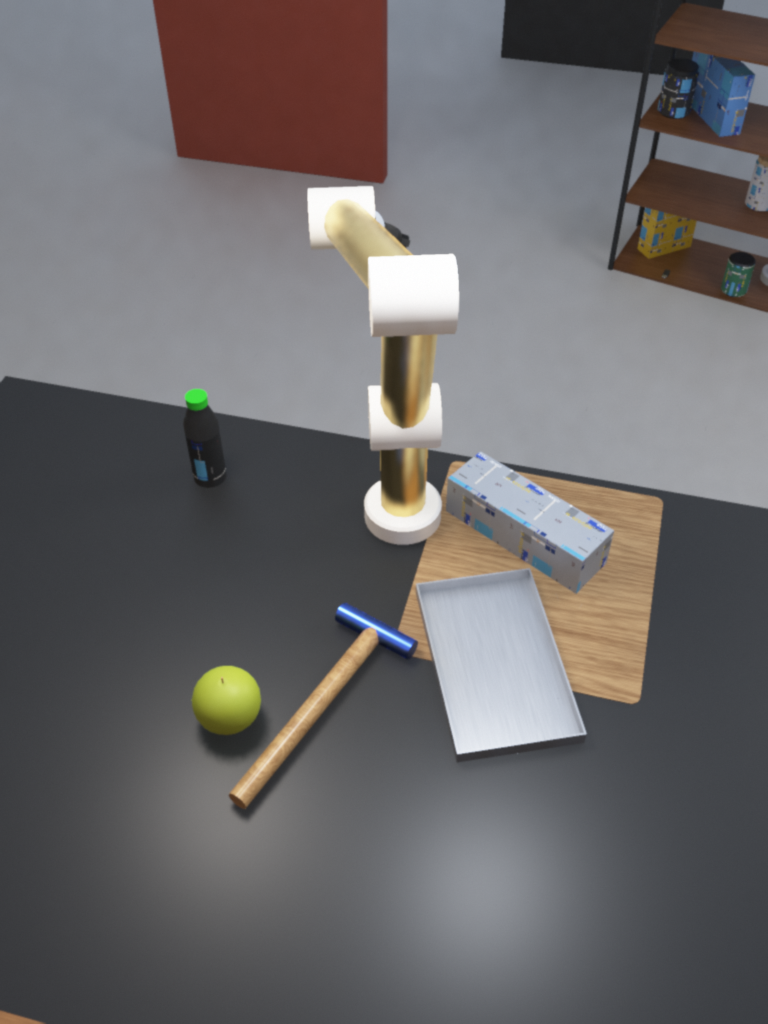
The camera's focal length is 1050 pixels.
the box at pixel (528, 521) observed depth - 1.40 m
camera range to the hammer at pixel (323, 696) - 1.27 m
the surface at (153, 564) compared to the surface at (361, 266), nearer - the surface at (361, 266)
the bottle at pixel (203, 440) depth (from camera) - 1.47 m
